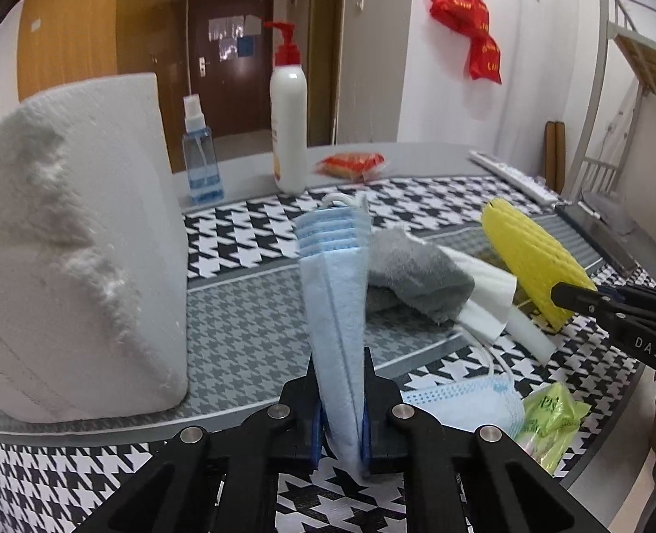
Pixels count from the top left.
point column 519, row 359 depth value - 15.7 centimetres
the folded blue mask at column 334, row 302 depth value - 7.9 centimetres
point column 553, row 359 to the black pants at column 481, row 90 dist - Not in this picture
houndstooth table (x, y) - column 253, row 330
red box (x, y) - Not found
farther one between point column 164, row 233 and the checkered table at column 263, row 237 - The checkered table at column 263, row 237
closer: point column 193, row 322 or point column 234, row 136 - Point column 193, row 322
